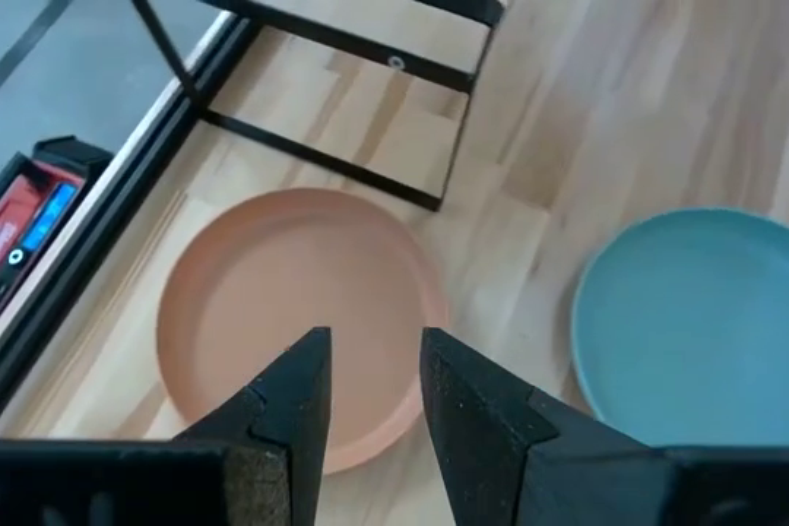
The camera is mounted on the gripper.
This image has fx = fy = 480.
Does the terracotta plate at pixel (304, 260) lie on the left-hand or right-hand side of the gripper?
Hmm, left.
Please report the distance between the fingertips and the teal plate at pixel (688, 326). A rough figure will do.
29 cm in a straight line.
What depth does the camera see the terracotta plate at pixel (304, 260) at? A rough figure will do.
Its depth is about 33 cm.
